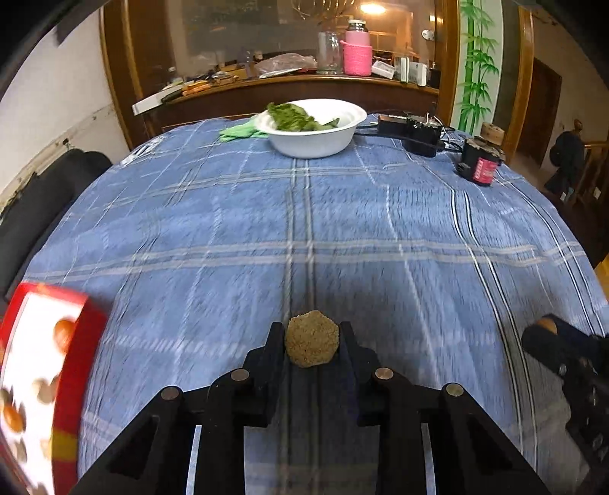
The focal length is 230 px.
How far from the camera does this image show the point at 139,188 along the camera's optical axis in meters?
0.283

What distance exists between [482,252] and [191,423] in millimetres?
237

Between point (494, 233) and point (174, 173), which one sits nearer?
point (494, 233)

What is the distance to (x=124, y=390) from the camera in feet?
0.353

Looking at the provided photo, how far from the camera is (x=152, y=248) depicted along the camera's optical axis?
19.2 cm

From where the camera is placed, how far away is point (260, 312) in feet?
0.480

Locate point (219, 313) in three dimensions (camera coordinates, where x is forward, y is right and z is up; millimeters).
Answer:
(146, -57, -29)

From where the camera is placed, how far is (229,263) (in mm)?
174

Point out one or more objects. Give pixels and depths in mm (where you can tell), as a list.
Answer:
- blue plaid tablecloth [305,229]: 194 mm
- red label [482,162]: 219 mm
- green cloth [240,131]: 355 mm
- red-rimmed white tray [82,343]
- black seat [46,198]

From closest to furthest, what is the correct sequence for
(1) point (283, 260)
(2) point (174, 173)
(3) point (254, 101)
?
(1) point (283, 260) < (2) point (174, 173) < (3) point (254, 101)

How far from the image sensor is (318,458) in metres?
0.090

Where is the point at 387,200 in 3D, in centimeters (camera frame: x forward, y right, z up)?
(19.6, 7.3, 6.3)

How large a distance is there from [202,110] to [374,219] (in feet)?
2.651

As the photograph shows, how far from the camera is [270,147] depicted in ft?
1.034

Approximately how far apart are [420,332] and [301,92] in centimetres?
67.9

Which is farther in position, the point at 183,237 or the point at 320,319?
the point at 183,237

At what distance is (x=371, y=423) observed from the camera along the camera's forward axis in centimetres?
6.5

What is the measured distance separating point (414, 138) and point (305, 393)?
34.1cm
